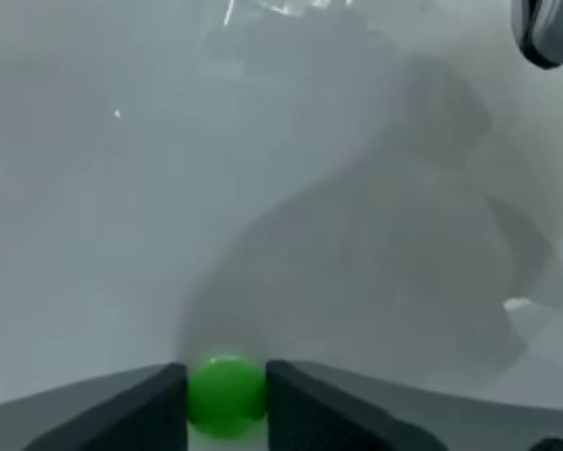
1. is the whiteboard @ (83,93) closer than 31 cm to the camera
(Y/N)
Y.
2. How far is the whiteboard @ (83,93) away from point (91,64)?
18 mm.
